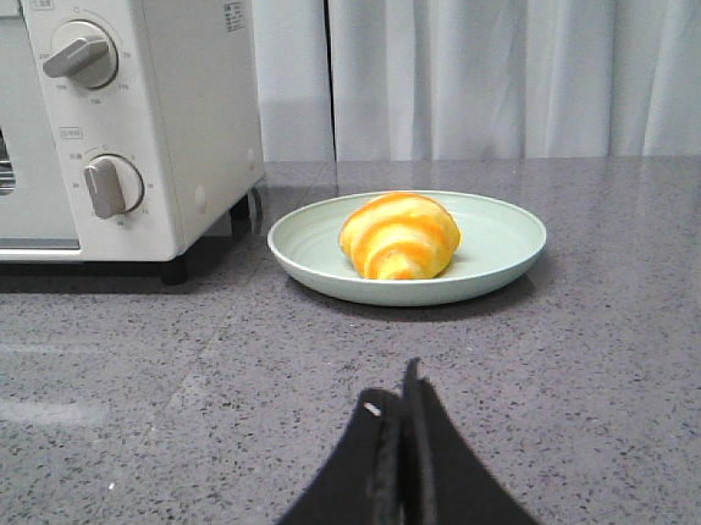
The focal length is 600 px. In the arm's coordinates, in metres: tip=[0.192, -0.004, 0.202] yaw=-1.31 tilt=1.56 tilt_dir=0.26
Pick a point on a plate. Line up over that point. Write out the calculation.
Plate: pixel (501, 246)
Where the gripper would land: below the image
Gap right in the image ≈ 0.078 m
Gap up in the image ≈ 0.331 m
Image right, in the arm's axes = (cos(yaw), sin(yaw)) = (cos(-1.31), sin(-1.31)) = (0.258, -0.966)
Image up, in the arm's axes = (-sin(yaw), cos(yaw)) = (0.966, 0.258)
Move = gap right × image right + gap up × image up = 0.078 × (0.258, -0.966) + 0.331 × (0.966, 0.258) = (0.340, 0.010) m
Target = tip + move = (0.192, -0.004) + (0.340, 0.010) = (0.532, 0.006) m
Length of the move = √(0.340² + 0.010²) = 0.340 m
Lined up to begin with (within 0.02 m)? 0.340 ≥ 0.02, so no
